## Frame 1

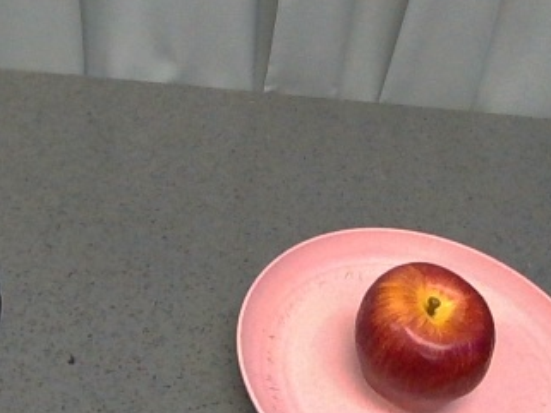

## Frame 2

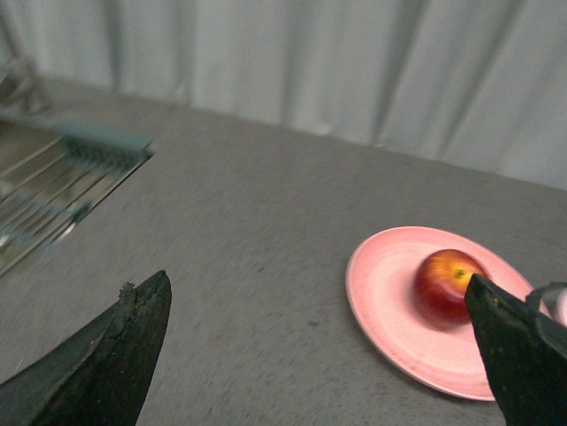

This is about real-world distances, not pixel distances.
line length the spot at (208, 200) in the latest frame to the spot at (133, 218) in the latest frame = 11.0 cm
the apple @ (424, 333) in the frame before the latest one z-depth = 39.7 cm
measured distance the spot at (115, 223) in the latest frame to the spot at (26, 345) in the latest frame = 18.6 cm
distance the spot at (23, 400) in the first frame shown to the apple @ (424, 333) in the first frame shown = 23.9 cm
